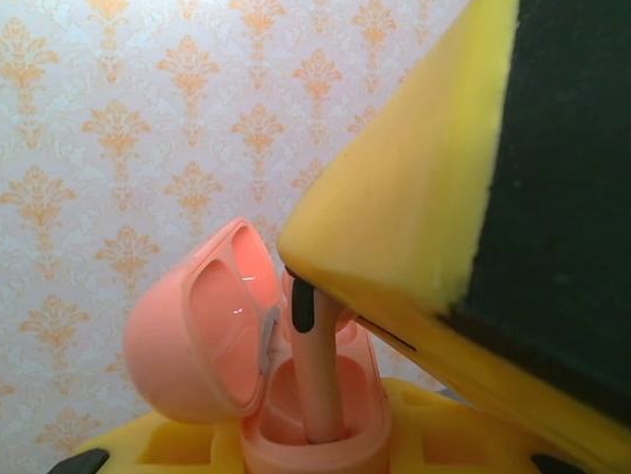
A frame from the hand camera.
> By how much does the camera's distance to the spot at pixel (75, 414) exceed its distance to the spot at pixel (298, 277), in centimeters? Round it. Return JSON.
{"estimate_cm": 41}
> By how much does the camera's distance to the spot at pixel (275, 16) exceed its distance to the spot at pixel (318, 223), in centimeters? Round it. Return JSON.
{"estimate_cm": 41}
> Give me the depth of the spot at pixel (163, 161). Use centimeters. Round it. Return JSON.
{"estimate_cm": 45}
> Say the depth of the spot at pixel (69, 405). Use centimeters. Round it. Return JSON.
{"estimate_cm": 46}
